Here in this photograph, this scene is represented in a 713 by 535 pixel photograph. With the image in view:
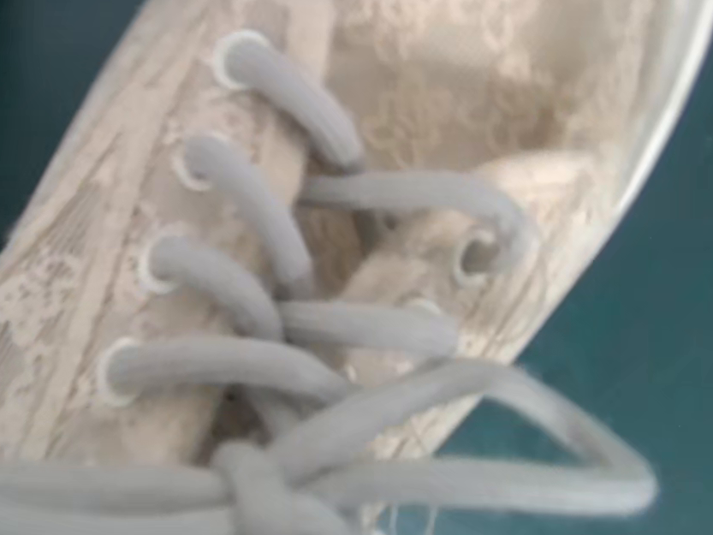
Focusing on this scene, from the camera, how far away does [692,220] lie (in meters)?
0.163

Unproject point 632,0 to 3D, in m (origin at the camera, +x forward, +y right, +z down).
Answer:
(0.146, 0.056, -0.054)

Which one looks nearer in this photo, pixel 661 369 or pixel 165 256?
pixel 165 256

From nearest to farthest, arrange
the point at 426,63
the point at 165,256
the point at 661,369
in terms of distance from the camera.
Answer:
1. the point at 165,256
2. the point at 426,63
3. the point at 661,369

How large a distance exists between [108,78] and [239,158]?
3.2cm

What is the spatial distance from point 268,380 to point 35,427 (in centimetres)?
4.0

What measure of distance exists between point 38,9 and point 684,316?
0.168 m

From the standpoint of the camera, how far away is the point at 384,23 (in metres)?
0.120

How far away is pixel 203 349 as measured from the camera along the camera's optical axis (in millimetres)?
93

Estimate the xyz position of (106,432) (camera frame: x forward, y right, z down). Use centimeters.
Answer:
(8.8, -4.1, 2.6)

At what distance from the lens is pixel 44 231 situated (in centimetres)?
9.3

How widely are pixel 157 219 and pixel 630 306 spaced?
0.119 m

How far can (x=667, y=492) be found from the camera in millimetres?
168

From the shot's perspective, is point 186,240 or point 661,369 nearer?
point 186,240

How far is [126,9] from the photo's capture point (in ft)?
0.402

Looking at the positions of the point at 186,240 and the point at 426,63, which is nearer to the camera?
the point at 186,240

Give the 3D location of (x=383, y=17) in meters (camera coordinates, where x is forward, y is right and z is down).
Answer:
(0.120, 0.004, -0.046)

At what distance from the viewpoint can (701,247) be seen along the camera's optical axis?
0.164 meters

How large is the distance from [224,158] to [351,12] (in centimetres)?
4.1

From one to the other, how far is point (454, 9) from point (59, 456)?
0.355 ft

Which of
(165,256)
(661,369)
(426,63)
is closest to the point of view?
(165,256)

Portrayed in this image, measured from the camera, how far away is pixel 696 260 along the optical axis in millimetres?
164

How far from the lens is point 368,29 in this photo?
12.0 cm
